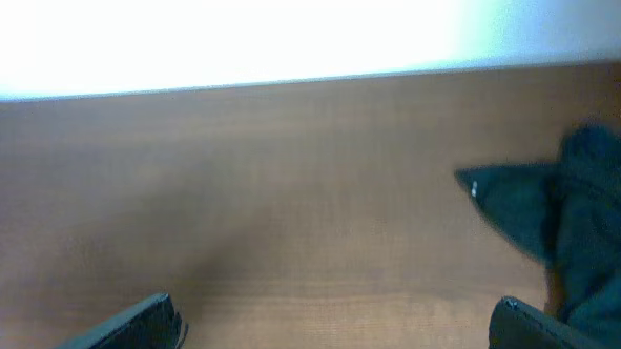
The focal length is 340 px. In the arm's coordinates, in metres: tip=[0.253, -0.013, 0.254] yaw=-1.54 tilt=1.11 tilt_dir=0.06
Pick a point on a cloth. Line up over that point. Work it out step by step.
Cloth: at (580, 209)
Spot straight below the gripper: below the image
Offset right in the image ≈ 0.270 m
Offset up in the image ≈ 0.195 m
Image right, in the arm's axes = (cos(yaw), sin(yaw)) = (cos(-1.54), sin(-1.54)) = (0.031, -1.000)
Image up, in the arm's axes = (-sin(yaw), cos(yaw)) = (1.000, 0.031)
Move = offset right * image right + offset up * image up = 0.270 * (0.031, -1.000) + 0.195 * (1.000, 0.031) = (0.203, -0.264) m
New position = tip + move = (0.253, -0.013) + (0.203, -0.264) = (0.456, -0.277) m
Distance to move = sqrt(0.203^2 + (-0.264)^2) = 0.333 m
Lined up already (within 0.02 m)? 0.333 >= 0.02, so no
